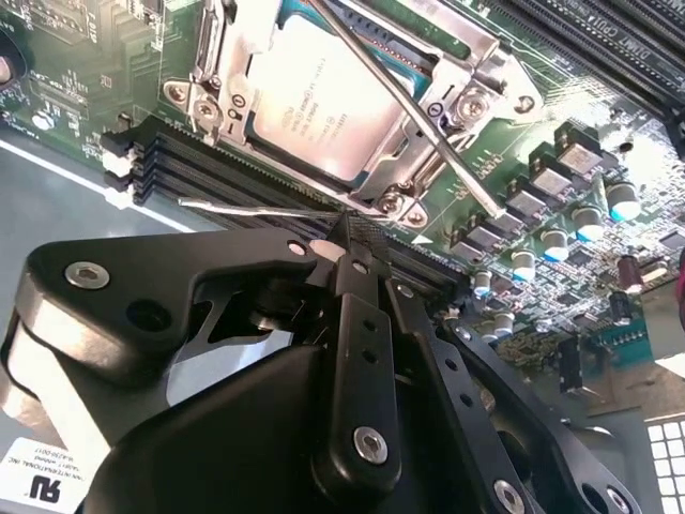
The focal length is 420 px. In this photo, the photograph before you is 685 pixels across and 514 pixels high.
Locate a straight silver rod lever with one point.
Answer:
[412, 112]

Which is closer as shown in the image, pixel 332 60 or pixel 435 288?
pixel 332 60

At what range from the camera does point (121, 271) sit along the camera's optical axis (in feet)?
0.241

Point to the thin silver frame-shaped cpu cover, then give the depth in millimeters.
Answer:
(369, 178), 143 millimeters

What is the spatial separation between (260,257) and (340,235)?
5.3cm

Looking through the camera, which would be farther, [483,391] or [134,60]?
[134,60]

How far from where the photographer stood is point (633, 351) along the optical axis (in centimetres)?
17.5

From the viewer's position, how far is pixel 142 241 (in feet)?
0.271

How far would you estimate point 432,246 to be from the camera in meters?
0.171

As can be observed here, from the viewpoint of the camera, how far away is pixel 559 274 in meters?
0.164

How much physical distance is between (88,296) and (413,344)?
6.7cm

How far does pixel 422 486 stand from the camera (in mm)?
69

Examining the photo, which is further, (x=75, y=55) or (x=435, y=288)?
(x=435, y=288)

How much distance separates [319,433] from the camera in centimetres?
6.5

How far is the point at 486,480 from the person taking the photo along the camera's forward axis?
0.065 meters

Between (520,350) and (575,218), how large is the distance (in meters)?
0.097

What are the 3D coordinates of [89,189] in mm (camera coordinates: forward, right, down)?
(181, -109, -29)

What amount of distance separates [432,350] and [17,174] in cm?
18.0

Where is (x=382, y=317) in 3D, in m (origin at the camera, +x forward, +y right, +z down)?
(0.098, 0.009, 0.014)

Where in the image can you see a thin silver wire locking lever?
(247,211)
